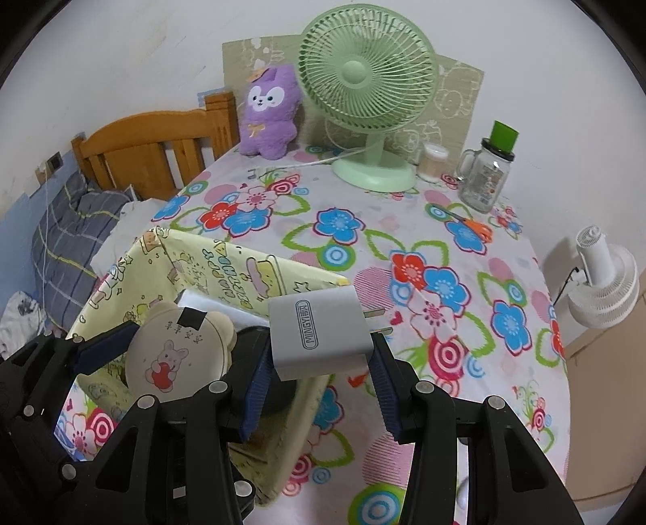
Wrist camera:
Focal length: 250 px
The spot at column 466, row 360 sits twenty-three centimetres from the camera.
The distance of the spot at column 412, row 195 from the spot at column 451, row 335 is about twenty-eight centimetres.
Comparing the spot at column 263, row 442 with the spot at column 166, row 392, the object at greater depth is the spot at column 263, row 442.
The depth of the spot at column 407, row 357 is twenty-three centimetres.
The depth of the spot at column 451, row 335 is twenty-five centimetres.
